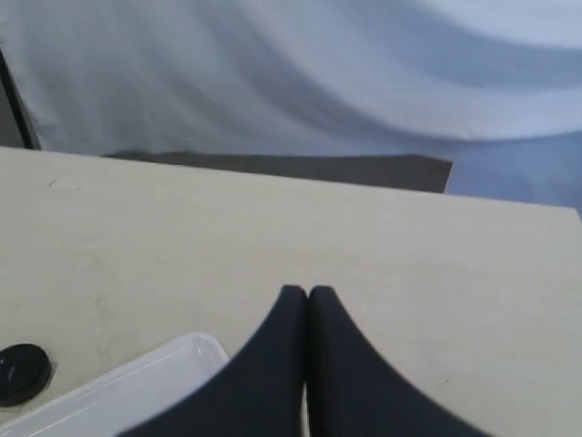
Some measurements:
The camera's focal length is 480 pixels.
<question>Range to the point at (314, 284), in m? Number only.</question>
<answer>0.636</answer>
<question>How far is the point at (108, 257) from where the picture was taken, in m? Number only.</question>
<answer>0.638</answer>
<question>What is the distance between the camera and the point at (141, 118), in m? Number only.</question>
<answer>1.215</answer>
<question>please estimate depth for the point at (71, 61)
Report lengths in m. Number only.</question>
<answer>1.091</answer>
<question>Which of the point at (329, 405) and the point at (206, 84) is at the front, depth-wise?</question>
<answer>point at (329, 405)</answer>
